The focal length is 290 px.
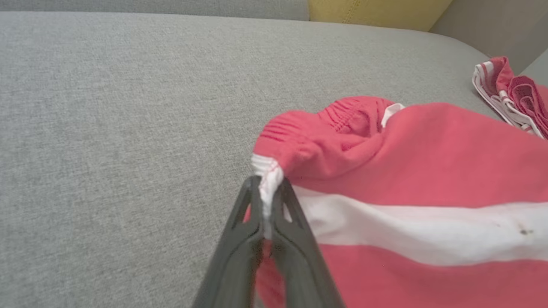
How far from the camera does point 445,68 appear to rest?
15.63 inches

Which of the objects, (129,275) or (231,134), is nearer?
(129,275)

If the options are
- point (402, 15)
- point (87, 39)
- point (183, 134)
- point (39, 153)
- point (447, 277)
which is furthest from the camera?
point (402, 15)

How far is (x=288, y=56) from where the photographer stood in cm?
28.0

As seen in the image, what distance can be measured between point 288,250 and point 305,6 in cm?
57.0

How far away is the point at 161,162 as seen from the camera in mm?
161

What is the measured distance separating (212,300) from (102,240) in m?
0.09

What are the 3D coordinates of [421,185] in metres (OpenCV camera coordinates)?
(0.064, 0.014, 0.128)

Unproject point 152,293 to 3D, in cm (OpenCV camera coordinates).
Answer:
(-5.2, 5.9, 12.1)

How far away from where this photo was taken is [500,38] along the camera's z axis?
0.62m

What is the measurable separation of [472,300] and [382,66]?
26.2 centimetres

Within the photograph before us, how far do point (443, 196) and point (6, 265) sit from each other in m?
0.18

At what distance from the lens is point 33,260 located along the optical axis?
11.3 centimetres

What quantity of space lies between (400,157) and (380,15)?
542 mm

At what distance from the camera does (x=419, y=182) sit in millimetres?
128

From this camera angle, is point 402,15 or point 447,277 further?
point 402,15

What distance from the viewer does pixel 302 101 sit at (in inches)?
9.25

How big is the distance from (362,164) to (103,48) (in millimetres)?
204

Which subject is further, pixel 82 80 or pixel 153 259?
pixel 82 80

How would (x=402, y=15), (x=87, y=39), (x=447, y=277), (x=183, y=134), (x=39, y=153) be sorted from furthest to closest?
(x=402, y=15) > (x=87, y=39) > (x=183, y=134) > (x=39, y=153) > (x=447, y=277)

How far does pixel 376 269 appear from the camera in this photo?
11.4 cm

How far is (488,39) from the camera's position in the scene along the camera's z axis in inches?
25.10

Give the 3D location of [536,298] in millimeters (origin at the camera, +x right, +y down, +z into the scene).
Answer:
(115, 63, 124)
